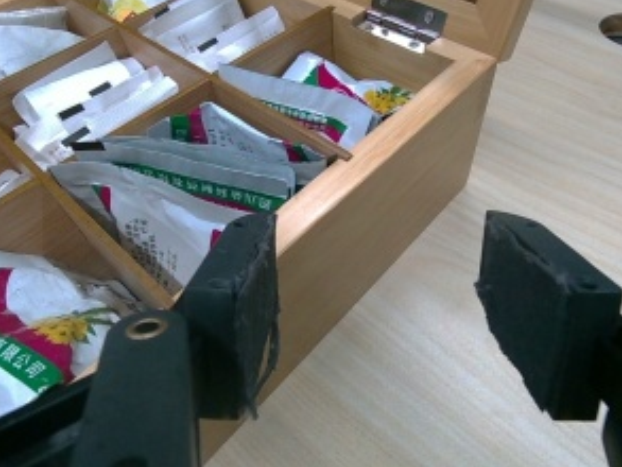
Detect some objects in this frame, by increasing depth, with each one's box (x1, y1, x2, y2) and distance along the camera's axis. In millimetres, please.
green and white packet: [74, 144, 295, 212], 144 mm
green and white packet: [49, 161, 246, 293], 151 mm
green and white packet: [146, 102, 327, 187], 168 mm
green and white packet: [219, 64, 380, 149], 169 mm
white paper packet: [13, 57, 144, 125], 197 mm
white paper packet: [13, 40, 119, 121], 210 mm
white paper packet: [185, 6, 284, 72], 228 mm

